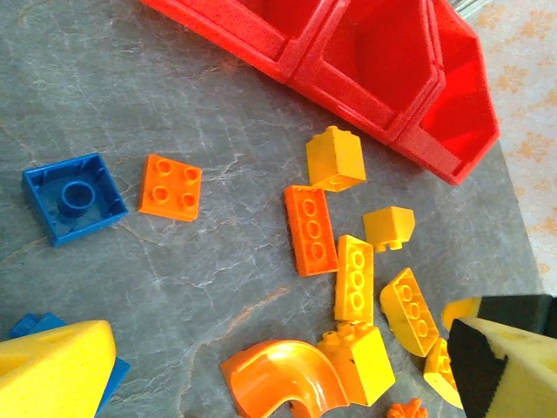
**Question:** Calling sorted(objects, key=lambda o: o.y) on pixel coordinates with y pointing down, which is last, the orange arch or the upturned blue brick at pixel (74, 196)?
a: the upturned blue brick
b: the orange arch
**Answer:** b

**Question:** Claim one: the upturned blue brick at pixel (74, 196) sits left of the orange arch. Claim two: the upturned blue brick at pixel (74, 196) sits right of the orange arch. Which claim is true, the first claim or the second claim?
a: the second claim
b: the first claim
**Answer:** b

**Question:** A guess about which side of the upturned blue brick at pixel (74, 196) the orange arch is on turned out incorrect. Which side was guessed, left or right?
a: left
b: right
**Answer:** a

